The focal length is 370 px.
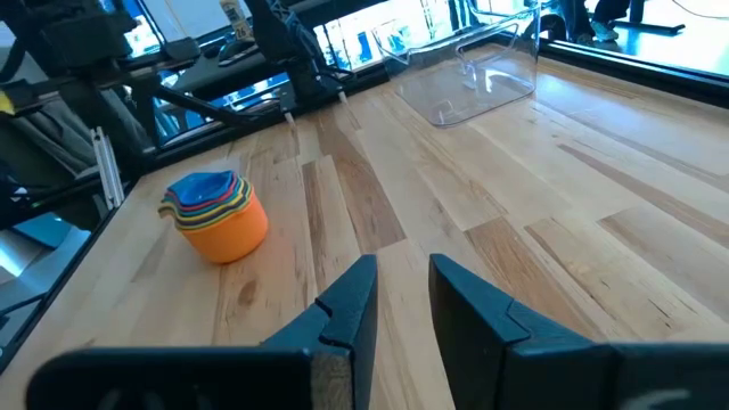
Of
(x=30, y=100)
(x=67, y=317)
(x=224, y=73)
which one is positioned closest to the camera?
(x=30, y=100)

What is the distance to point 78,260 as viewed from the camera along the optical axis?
491 mm

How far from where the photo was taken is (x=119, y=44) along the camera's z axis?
0.344 m

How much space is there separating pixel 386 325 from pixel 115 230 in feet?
1.562

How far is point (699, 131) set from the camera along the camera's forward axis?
1.065ft

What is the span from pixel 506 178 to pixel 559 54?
320mm

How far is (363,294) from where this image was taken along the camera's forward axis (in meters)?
0.076

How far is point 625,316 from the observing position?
215 mm

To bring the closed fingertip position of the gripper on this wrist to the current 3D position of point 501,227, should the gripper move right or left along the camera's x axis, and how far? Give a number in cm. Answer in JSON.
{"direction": "right", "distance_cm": 9.7}

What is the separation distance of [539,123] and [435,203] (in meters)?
0.170

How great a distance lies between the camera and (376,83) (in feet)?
2.351

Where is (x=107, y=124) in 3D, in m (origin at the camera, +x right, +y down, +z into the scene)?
(-0.465, -0.143, 0.640)

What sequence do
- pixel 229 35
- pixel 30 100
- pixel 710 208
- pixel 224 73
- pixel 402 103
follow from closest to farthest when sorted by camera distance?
pixel 710 208, pixel 30 100, pixel 402 103, pixel 224 73, pixel 229 35

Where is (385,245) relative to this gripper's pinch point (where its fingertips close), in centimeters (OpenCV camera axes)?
(0.1, 1.6, 22.1)

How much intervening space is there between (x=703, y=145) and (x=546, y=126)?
0.447 feet

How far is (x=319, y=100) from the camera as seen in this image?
693 mm

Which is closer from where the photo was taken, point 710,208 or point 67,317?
point 710,208

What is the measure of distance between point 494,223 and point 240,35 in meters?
1.247

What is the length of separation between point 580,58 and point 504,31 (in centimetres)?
14.1

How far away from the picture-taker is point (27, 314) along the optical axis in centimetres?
41.2

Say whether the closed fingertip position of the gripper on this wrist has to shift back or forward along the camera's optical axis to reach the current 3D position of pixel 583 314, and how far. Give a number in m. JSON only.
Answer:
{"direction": "forward", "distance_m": 0.114}

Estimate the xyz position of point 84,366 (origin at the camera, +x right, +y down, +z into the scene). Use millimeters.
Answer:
(-26, 15, 33)

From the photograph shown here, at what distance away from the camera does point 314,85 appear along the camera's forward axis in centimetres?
68.9

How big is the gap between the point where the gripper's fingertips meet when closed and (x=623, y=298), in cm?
18.7

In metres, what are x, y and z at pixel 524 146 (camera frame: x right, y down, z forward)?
(0.161, -0.064, 0.389)

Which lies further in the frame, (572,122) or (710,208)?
(572,122)

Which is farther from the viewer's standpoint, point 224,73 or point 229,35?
point 229,35
